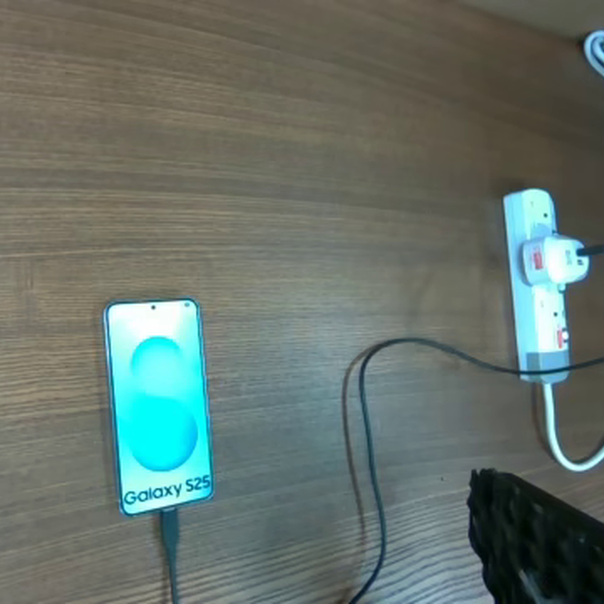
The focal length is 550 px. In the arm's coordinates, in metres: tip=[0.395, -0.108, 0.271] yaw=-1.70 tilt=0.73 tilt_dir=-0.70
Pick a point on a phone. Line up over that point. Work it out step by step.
Phone: pixel (153, 336)
Where the gripper would land: (28, 410)
Gap right in the image ~ 0.080 m
Gap up in the image ~ 0.051 m
Image right, in the arm's axes = (cos(yaw), sin(yaw)) = (cos(-1.70), sin(-1.70)) = (-0.129, -0.992)
Image up, in the arm's axes = (-sin(yaw), cos(yaw)) = (0.992, -0.129)
Move = gap right * image right + gap up * image up = 0.080 * (-0.129, -0.992) + 0.051 * (0.992, -0.129) = (0.040, -0.086) m
Goal = tip + move = (0.395, -0.108) + (0.040, -0.086) = (0.435, -0.194) m
Length of the move = sqrt(0.040**2 + (-0.086)**2) = 0.095 m
Lined up to begin with (within 0.02 m)? 0.095 >= 0.02, so no
